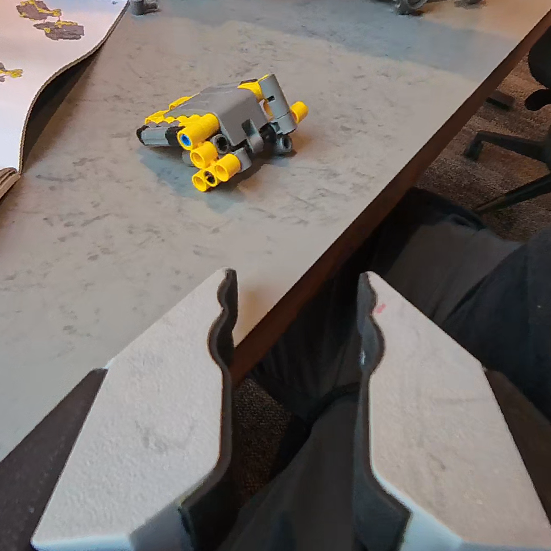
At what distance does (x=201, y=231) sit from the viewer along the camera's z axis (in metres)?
0.182

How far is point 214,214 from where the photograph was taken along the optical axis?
190 mm

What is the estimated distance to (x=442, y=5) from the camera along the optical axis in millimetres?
387

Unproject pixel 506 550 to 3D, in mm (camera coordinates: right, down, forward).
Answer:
(32, 38, 57)

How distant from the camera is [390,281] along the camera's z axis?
0.319 meters

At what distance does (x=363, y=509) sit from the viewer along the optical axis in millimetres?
71

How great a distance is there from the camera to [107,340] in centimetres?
14.5

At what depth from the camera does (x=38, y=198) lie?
0.605 ft

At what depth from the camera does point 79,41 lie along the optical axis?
0.265 meters

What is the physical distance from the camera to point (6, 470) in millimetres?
72
